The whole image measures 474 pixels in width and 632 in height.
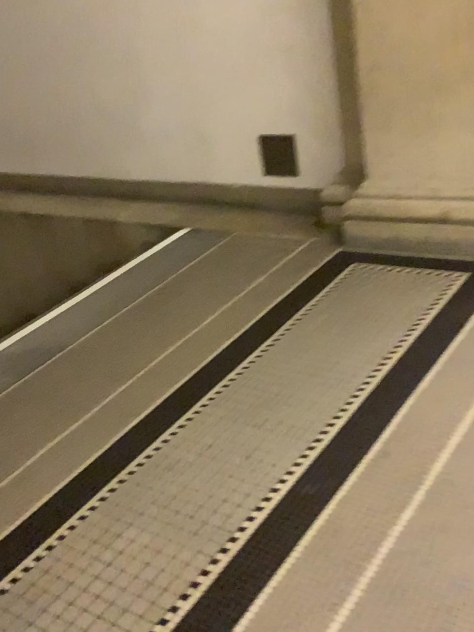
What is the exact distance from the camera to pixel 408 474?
2051 mm

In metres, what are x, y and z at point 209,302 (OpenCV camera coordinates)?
(-0.11, -0.06, 3.18)

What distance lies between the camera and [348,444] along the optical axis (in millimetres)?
2197

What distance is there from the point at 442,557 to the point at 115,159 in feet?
11.0

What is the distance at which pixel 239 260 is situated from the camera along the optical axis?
3.52m

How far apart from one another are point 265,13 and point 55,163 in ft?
6.05

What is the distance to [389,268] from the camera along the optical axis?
10.5 feet

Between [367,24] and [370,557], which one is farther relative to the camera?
[367,24]

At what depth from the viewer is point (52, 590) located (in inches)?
73.8

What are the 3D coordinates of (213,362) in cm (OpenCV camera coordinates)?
(-8, 16, 273)

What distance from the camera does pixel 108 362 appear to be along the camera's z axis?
2878mm

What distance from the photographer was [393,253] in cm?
330

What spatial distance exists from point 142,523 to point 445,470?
788 millimetres

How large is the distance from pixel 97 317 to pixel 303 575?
1.72m

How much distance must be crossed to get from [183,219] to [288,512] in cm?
248

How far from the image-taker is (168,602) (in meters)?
1.78

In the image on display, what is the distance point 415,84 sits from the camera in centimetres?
306

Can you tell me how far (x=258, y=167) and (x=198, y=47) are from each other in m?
0.66

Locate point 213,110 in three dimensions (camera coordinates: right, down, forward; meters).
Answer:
(-0.12, -1.05, 4.02)
